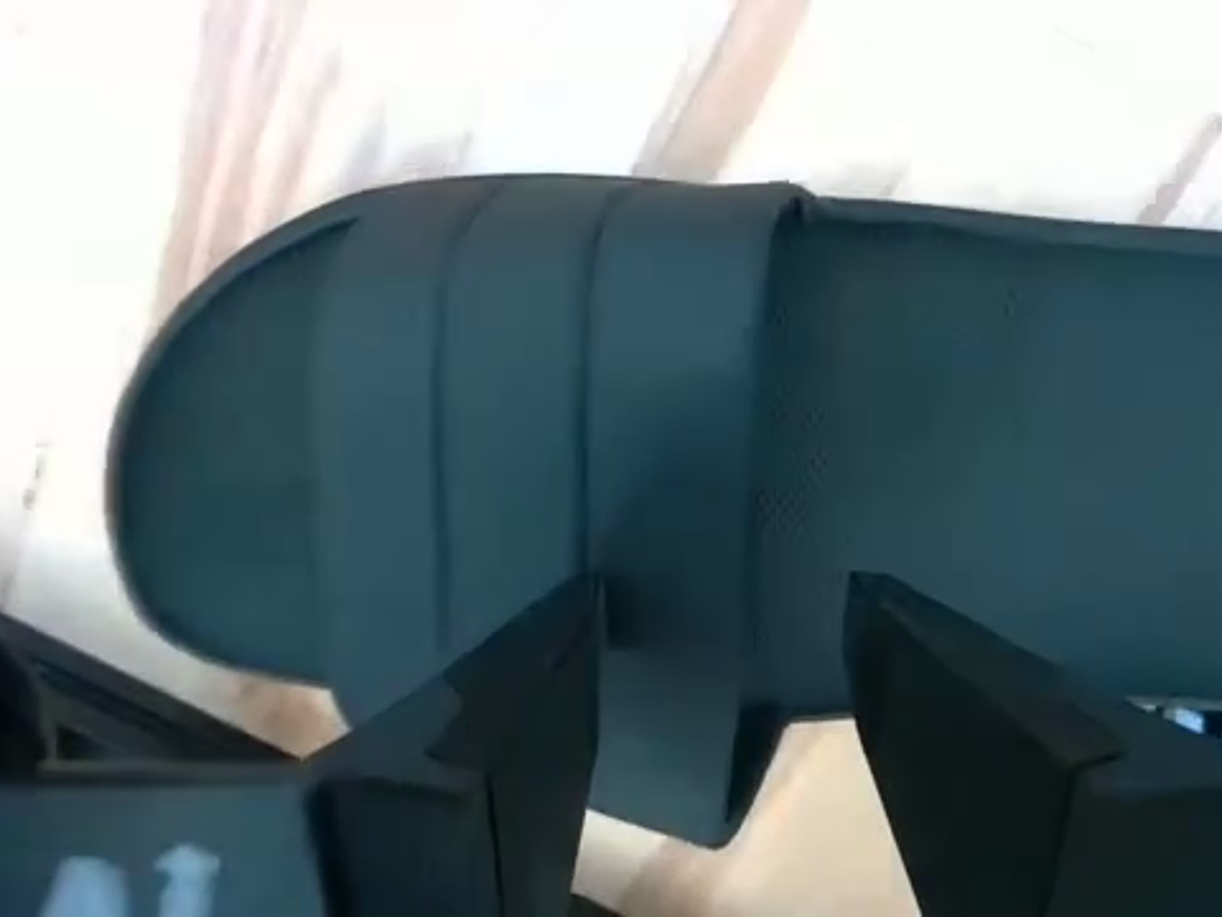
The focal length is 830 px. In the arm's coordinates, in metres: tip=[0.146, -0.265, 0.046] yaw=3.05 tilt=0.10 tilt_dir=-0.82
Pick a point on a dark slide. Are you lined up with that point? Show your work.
Dark slide: at (851, 434)
Spot straight below the gripper: (728, 609)
Gap right in the image ≈ 0.019 m
Gap up in the image ≈ 0.019 m
Image right, in the arm's axes = (cos(yaw), sin(yaw)) = (cos(3.05), sin(3.05)) = (-0.996, 0.091)
Image up, in the arm's axes = (-sin(yaw), cos(yaw)) = (-0.091, -0.996)
Move = gap right · image right + gap up · image up = 0.019 · (-0.996, 0.091) + 0.019 · (-0.091, -0.996) = (-0.021, -0.017) m
Target = tip + move = (0.146, -0.265) + (-0.021, -0.017) = (0.125, -0.282) m
Length of the move = √((-0.021)² + (-0.017)²) = 0.027 m
Lined up (within 0.02 m)? 0.027 ≥ 0.02, so no
